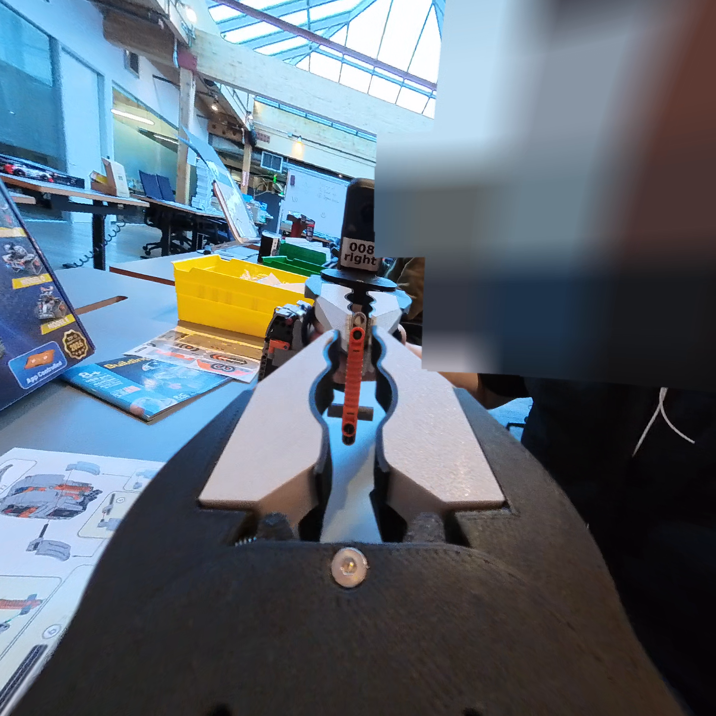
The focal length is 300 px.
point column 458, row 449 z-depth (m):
0.075
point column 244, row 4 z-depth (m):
4.383
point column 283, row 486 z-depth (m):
0.067
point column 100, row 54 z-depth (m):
4.407
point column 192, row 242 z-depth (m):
4.611
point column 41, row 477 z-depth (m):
0.216
